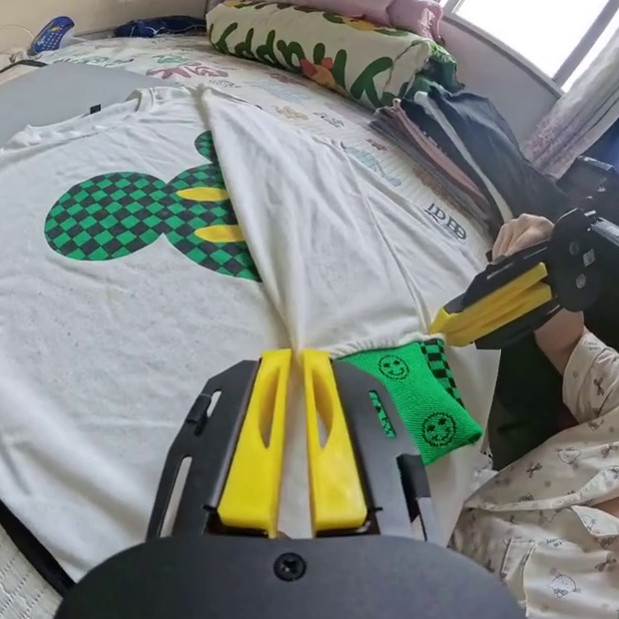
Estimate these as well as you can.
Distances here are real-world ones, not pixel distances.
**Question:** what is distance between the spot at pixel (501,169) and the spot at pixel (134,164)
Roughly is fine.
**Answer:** 78 centimeters

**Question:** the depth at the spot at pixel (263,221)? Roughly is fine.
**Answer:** 29 centimeters

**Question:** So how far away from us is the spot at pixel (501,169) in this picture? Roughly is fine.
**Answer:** 58 centimeters

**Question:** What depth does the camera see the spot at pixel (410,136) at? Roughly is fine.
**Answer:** 71 centimeters

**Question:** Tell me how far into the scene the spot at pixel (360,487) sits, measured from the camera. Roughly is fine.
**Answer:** 6 centimeters

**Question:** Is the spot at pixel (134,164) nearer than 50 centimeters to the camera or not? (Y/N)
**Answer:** Y

